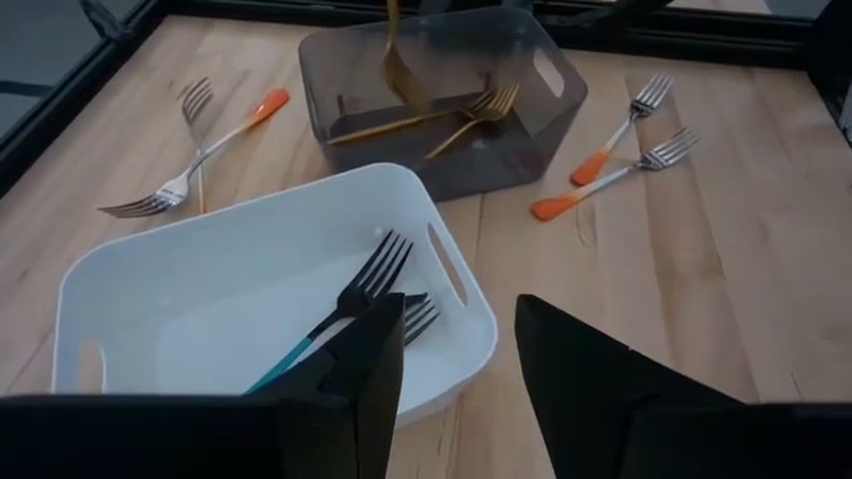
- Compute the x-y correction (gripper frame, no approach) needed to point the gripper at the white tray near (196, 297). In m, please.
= 0.163 to the left, 0.074 down
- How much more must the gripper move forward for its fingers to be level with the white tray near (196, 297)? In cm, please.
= 15.5
